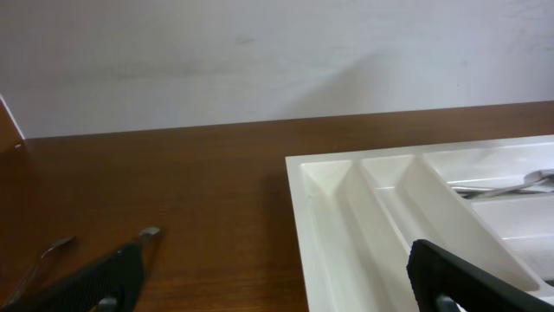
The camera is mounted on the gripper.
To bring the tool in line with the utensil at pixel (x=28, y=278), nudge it left.
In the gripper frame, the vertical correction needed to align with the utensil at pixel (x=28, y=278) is 172mm down.
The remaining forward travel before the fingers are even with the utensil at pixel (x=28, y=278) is 135mm.
